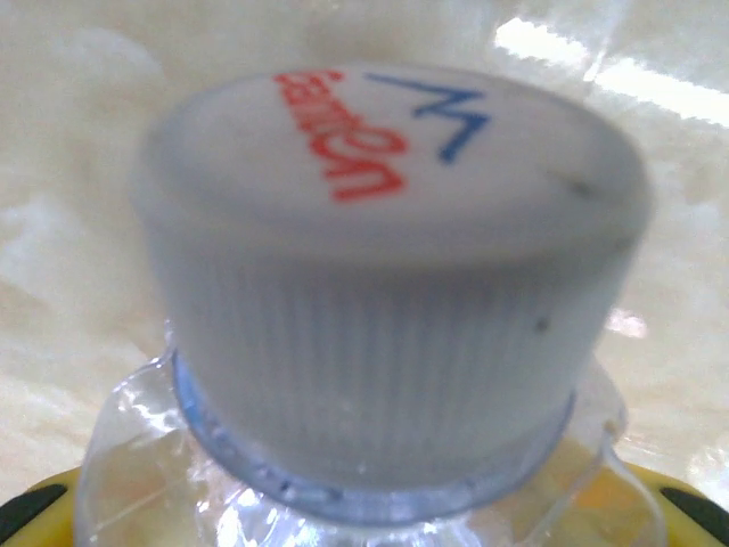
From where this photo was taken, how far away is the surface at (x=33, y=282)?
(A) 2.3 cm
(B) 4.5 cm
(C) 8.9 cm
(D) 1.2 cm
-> C
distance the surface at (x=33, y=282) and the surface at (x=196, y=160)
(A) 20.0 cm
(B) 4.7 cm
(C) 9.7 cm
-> B
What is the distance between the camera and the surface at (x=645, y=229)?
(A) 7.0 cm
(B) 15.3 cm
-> A
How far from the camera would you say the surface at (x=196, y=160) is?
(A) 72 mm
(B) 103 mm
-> A
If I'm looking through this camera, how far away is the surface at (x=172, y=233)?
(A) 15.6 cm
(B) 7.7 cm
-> B
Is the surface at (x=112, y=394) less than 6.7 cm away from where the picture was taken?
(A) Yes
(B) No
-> B
